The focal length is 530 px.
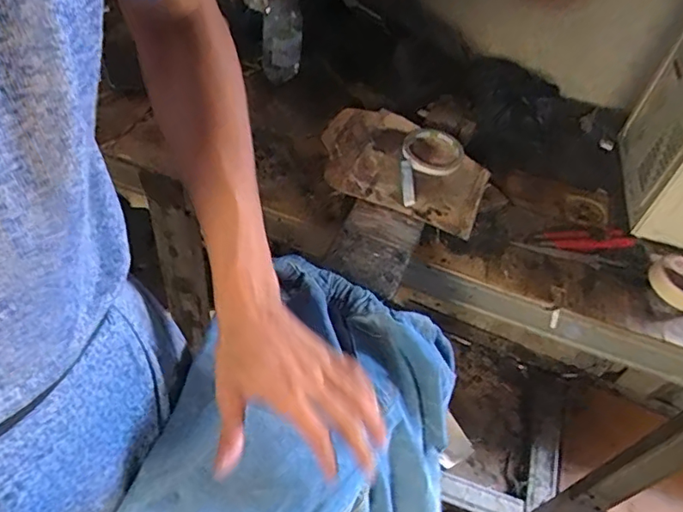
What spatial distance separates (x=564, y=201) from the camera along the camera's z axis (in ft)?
2.57

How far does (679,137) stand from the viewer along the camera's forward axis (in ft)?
2.20

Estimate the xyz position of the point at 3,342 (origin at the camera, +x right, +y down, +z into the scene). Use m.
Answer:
(-0.175, 0.045, 0.274)

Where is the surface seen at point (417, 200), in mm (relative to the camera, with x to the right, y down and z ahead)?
(99, -71, 692)

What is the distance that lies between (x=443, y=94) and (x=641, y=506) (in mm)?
1139

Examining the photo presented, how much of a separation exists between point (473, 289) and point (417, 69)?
0.40m

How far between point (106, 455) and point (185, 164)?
0.24 m

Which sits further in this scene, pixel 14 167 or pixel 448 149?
pixel 448 149

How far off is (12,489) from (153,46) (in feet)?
1.12

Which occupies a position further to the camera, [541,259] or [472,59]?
[472,59]

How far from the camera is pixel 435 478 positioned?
1.852 feet

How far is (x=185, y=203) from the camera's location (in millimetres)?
804

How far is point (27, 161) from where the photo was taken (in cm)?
23.5

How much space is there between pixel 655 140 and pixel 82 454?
0.78m

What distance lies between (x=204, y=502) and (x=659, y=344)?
571mm

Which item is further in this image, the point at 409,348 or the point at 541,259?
the point at 541,259

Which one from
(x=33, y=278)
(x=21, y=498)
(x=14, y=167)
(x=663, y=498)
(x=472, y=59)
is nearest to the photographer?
(x=14, y=167)

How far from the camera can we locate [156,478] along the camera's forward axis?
1.472 ft

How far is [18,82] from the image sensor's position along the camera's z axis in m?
0.22

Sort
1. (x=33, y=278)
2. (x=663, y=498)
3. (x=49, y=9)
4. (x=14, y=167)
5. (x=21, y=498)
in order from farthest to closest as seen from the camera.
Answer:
1. (x=663, y=498)
2. (x=21, y=498)
3. (x=33, y=278)
4. (x=14, y=167)
5. (x=49, y=9)

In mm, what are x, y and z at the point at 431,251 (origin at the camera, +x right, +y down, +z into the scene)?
(120, -6, 710)

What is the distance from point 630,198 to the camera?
80.1cm

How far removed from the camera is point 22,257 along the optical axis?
0.25 m
